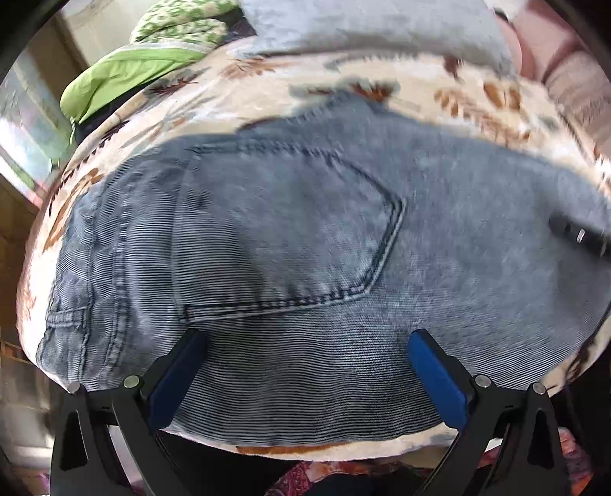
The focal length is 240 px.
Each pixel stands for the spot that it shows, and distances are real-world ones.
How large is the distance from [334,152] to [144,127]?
0.320 meters

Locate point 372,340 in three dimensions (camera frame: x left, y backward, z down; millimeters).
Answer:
(-30, -98, 41)

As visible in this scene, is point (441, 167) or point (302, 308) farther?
point (441, 167)

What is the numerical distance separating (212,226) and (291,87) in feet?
0.798

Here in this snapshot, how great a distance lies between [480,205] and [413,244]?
0.065 m

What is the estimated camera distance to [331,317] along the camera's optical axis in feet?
0.340

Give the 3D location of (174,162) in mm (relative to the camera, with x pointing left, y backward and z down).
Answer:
(78, -121, -52)

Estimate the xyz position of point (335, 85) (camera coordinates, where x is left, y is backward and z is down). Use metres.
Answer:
(-0.038, -0.247, -0.205)

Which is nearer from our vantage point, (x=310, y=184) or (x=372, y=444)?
(x=372, y=444)

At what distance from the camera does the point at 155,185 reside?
111mm

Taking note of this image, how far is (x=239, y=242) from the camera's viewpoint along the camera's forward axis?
0.358 ft

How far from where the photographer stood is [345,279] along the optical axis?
11.1 cm

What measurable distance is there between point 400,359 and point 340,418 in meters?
0.038

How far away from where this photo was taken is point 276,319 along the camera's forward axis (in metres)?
0.102

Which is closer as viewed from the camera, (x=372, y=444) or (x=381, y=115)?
(x=372, y=444)

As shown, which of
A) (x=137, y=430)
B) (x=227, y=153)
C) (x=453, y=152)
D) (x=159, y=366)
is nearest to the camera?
(x=137, y=430)

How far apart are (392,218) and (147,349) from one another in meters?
0.147

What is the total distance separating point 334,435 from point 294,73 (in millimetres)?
396

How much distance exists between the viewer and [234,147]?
133 mm

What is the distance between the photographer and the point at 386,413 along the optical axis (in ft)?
0.265

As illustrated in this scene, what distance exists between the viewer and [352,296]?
0.107 metres

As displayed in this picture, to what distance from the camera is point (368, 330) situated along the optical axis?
101 mm

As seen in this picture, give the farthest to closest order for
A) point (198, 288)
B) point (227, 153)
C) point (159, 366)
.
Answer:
point (227, 153), point (198, 288), point (159, 366)
